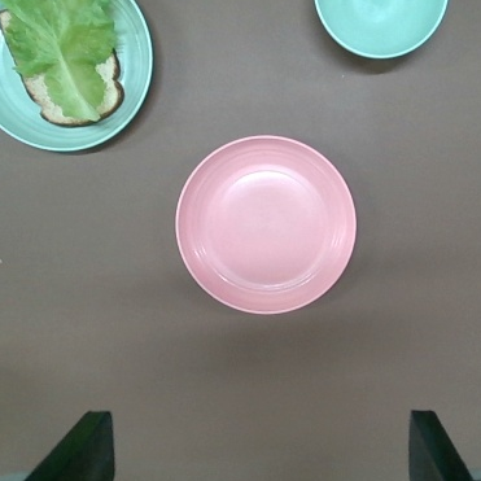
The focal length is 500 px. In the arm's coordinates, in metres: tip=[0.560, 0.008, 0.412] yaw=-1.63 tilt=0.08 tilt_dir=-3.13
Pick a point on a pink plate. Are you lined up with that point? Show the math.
Pink plate: at (266, 219)
Going straight down, the gripper lands at: (283, 227)
Gap right in the image ≈ -0.019 m
Gap up in the image ≈ 0.010 m
Image right, in the arm's axes = (cos(yaw), sin(yaw)) = (cos(-1.63), sin(-1.63)) = (-0.059, -0.998)
Image up, in the arm's axes = (-sin(yaw), cos(yaw)) = (0.998, -0.059)
Move = gap right × image right + gap up × image up = -0.019 × (-0.059, -0.998) + 0.010 × (0.998, -0.059) = (0.011, 0.018) m
Target = tip + move = (0.560, 0.008) + (0.011, 0.018) = (0.571, 0.026) m
Distance to move = √(0.011² + 0.018²) = 0.021 m
Lined up (within 0.02 m)? 0.021 ≥ 0.02, so no
